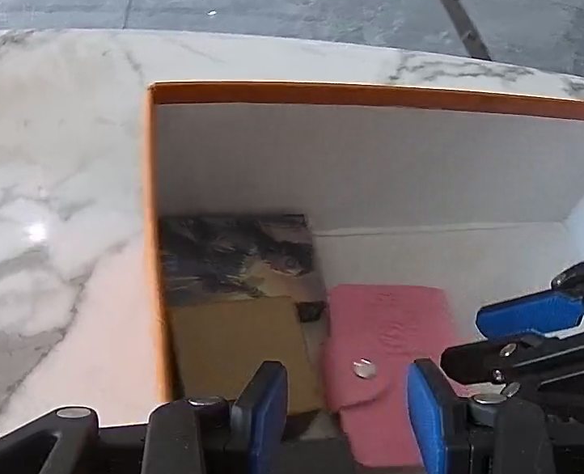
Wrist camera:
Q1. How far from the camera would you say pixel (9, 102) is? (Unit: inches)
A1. Approximately 15.2in

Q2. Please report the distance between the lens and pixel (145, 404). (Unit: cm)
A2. Approximately 28.4cm

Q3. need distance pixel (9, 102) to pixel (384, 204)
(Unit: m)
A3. Approximately 0.268m

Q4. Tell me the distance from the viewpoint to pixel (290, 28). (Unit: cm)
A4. Approximately 118.7cm

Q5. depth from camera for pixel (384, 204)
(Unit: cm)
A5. Approximately 34.8cm

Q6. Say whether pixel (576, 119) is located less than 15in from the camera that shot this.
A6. Yes

